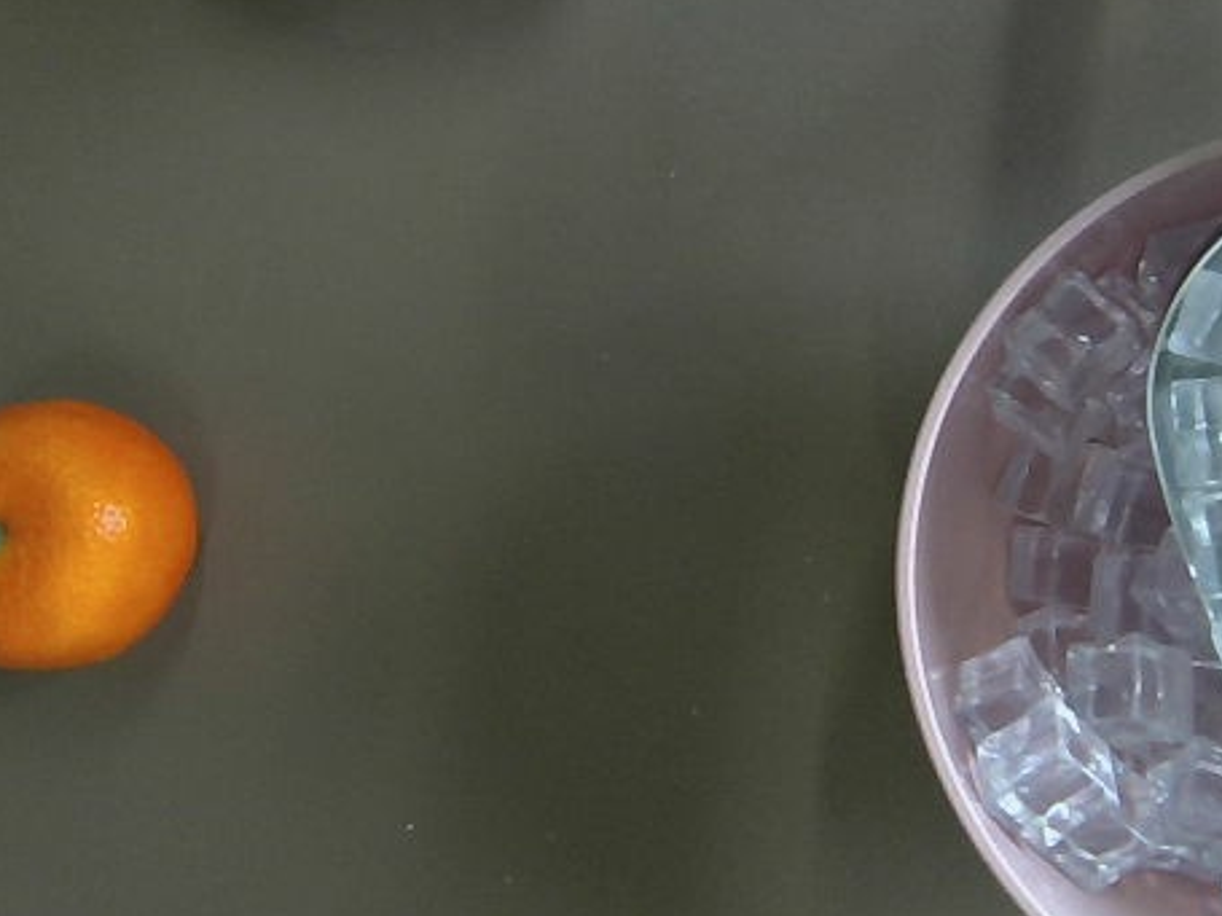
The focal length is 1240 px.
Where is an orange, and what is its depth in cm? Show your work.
Position in the image: (47, 535)
Edges: (45, 401), (45, 670)
Span in pixels = 670 - 401 = 269 px
Physical span: about 7.1 cm
Depth = focal length * physical span / span in pixels = 1240 * 7.1 / 269 = 32.7 cm
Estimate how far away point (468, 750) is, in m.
0.358
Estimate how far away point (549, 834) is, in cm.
35.4
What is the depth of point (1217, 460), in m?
0.269
